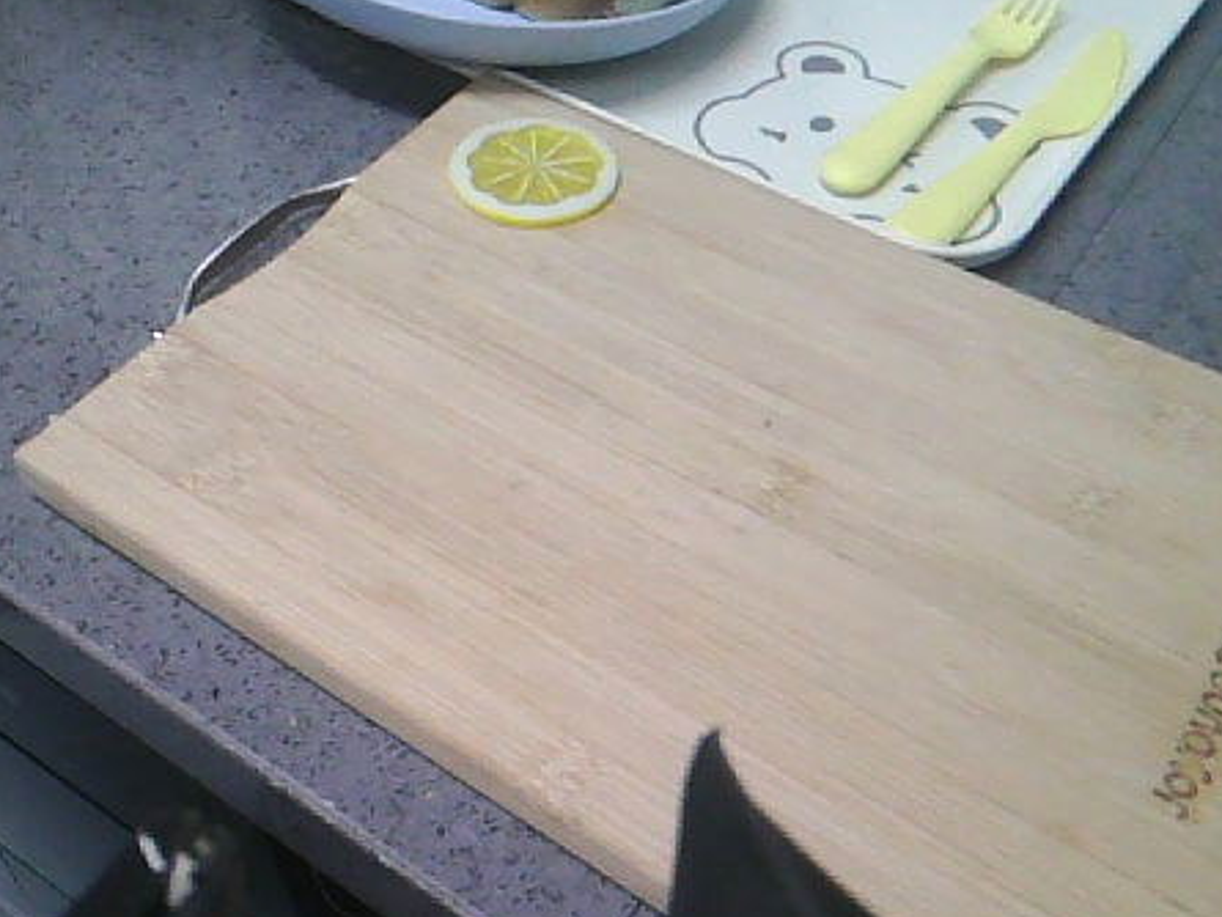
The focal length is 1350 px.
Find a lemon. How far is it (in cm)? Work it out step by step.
Pixel: (525, 174)
Endpoints: (448, 172), (616, 172)
Size in the image = 616 - 448 = 168 px
True size ~ 5.7 cm
Distance from the camera = focal length * true size / size in the image = 1350 * 5.7 / 168 = 45.8 cm
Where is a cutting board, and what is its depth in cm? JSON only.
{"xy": [671, 465], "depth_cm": 38.6}
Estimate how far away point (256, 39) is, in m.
0.546
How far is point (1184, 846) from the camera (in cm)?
31.4
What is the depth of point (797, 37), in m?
0.539
